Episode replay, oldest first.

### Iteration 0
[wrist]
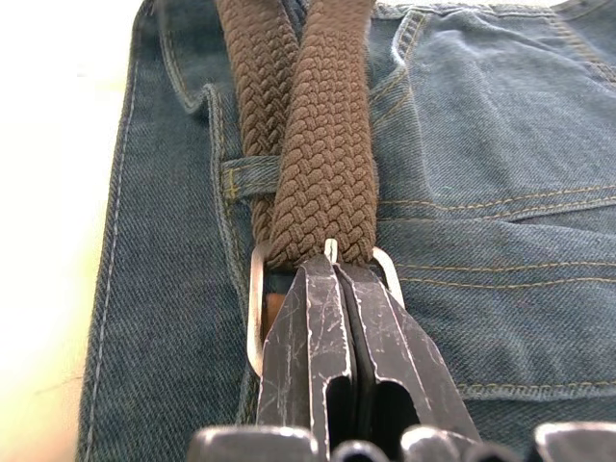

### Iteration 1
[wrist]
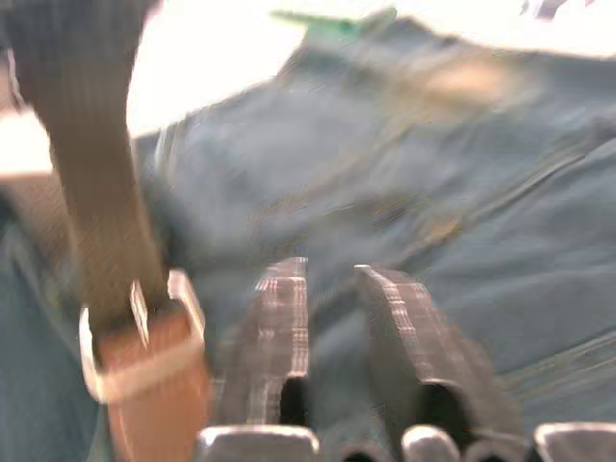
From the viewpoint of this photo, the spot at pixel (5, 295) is 16.5 cm away.
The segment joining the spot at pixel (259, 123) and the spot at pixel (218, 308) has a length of 16.8 cm.
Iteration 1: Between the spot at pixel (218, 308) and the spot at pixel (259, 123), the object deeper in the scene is the spot at pixel (259, 123).
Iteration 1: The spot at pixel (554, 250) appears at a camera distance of 17.8 cm.
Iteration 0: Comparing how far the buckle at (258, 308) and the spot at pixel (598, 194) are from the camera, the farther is the spot at pixel (598, 194).
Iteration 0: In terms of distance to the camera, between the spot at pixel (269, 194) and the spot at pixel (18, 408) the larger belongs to the spot at pixel (269, 194).
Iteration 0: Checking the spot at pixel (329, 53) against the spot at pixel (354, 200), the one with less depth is the spot at pixel (354, 200).
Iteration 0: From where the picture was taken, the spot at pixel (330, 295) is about 7.4 cm away.
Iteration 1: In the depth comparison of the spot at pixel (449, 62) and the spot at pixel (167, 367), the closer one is the spot at pixel (167, 367).
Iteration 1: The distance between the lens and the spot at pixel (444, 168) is 23.2 cm.
